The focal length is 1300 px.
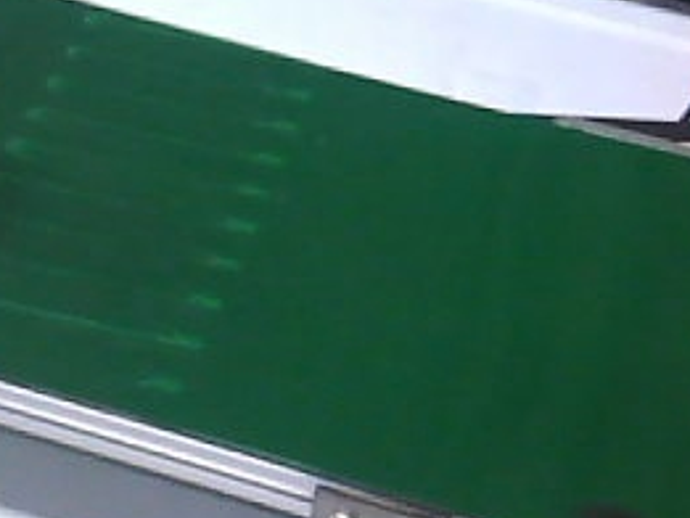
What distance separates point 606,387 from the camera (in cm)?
35.3

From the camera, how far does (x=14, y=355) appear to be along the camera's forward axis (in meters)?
0.344

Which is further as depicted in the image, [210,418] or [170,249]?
[170,249]

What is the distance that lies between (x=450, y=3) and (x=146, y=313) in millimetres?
260

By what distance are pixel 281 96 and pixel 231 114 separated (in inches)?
0.72

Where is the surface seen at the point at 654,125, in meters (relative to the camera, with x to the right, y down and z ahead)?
(0.101, -0.044, 0.429)

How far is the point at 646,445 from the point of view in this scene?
0.342 m

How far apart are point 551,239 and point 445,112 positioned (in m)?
0.058

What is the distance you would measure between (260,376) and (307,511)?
1.48 inches

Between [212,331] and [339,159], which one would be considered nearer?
[212,331]

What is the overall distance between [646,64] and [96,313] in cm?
28.9

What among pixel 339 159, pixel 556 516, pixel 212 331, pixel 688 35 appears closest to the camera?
pixel 556 516

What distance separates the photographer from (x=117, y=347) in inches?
13.68

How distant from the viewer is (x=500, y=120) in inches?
16.33

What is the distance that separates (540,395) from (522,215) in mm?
64

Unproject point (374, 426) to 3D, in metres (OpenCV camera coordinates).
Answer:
(0.008, 0.044, 0.338)

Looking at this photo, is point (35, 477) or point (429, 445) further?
point (35, 477)

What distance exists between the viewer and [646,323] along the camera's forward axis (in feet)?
1.207

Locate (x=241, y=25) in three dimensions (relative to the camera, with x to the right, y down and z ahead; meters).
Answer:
(-0.043, -0.097, 0.540)

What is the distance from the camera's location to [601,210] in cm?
39.4

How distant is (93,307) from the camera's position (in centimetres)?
35.5

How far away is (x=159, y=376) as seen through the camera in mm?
343

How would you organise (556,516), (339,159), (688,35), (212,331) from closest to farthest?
(556,516), (212,331), (339,159), (688,35)
